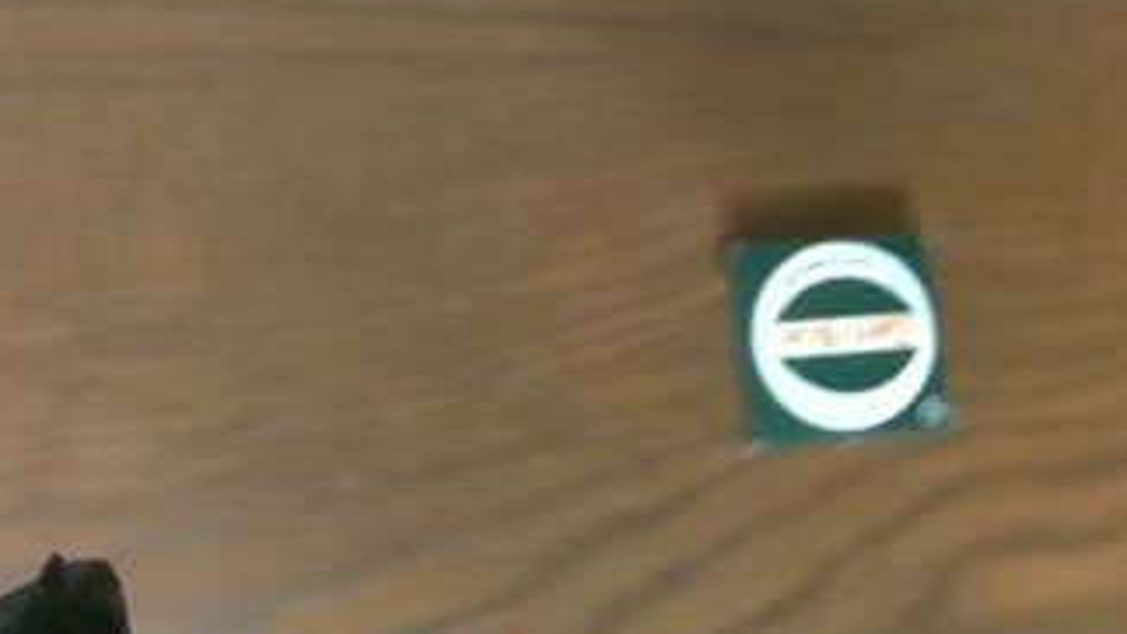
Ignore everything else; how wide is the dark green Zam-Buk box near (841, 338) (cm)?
about 6.3 cm
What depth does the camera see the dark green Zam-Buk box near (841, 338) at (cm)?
about 34.1 cm
